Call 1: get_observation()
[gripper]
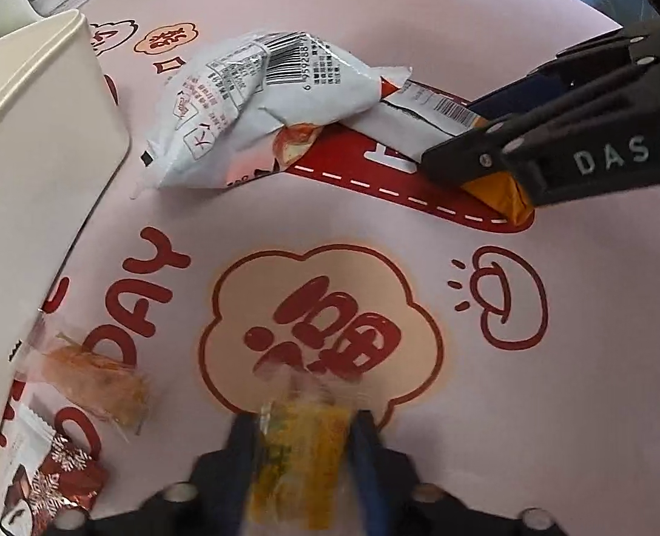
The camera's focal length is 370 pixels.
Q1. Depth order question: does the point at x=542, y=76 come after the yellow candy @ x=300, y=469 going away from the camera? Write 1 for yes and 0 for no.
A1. 1

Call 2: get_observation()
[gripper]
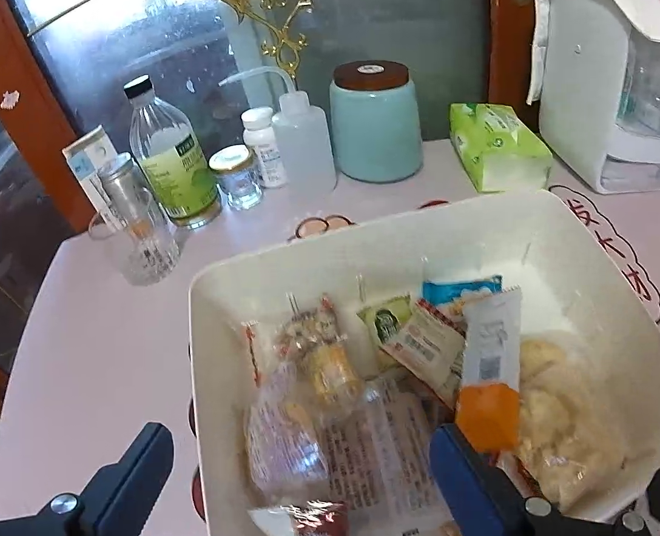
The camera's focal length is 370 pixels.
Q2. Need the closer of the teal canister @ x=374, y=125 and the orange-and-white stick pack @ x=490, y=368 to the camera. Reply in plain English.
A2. Of the teal canister @ x=374, y=125 and the orange-and-white stick pack @ x=490, y=368, the lower depth value goes to the orange-and-white stick pack.

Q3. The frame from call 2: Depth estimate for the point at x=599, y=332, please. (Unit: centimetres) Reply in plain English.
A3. The point at x=599, y=332 sits 25.2 cm from the camera.

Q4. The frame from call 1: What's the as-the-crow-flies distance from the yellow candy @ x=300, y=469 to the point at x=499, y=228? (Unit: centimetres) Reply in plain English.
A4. The 3D distance between the yellow candy @ x=300, y=469 and the point at x=499, y=228 comes to 13.1 cm.

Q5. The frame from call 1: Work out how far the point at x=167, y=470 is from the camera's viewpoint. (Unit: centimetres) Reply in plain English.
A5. In camera coordinates, the point at x=167, y=470 has a depth of 11.3 cm.

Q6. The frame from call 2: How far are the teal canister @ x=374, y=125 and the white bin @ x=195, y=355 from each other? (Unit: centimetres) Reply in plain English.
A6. The real-world distance between the teal canister @ x=374, y=125 and the white bin @ x=195, y=355 is approximately 31.3 cm.

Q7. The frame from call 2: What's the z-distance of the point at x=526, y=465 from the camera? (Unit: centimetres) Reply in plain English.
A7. The point at x=526, y=465 sits 19.4 cm from the camera.

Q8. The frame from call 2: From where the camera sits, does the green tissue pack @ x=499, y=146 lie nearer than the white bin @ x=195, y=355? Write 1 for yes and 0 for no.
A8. 0

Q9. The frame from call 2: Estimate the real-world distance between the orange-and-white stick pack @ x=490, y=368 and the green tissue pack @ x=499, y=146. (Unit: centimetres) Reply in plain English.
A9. Measured in 3D, the distance from the orange-and-white stick pack @ x=490, y=368 to the green tissue pack @ x=499, y=146 is 28.4 cm.

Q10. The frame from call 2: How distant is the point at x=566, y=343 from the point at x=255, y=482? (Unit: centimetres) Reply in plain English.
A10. The point at x=255, y=482 and the point at x=566, y=343 are 28.1 cm apart.

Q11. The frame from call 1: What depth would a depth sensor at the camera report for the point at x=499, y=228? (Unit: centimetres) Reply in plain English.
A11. The depth of the point at x=499, y=228 is 15.9 cm.

